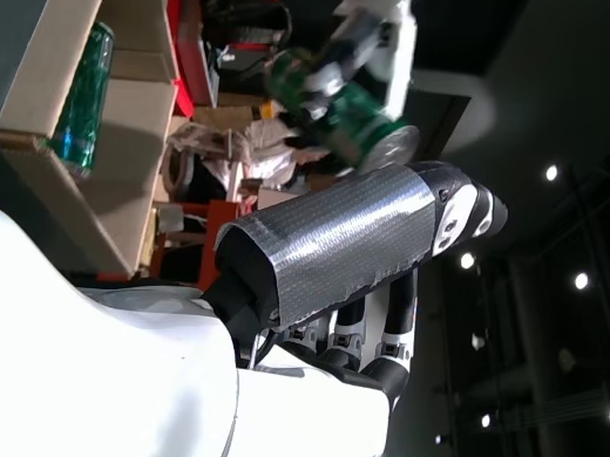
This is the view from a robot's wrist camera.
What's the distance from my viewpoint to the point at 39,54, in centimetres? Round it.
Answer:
25 centimetres from the camera.
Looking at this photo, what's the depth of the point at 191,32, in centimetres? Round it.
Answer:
Estimated at 172 centimetres.
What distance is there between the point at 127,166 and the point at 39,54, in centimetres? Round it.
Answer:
Approximately 20 centimetres.
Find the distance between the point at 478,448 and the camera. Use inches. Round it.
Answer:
It's roughly 198 inches from the lens.
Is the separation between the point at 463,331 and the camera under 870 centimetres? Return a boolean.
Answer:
true
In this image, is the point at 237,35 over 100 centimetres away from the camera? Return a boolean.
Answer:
true
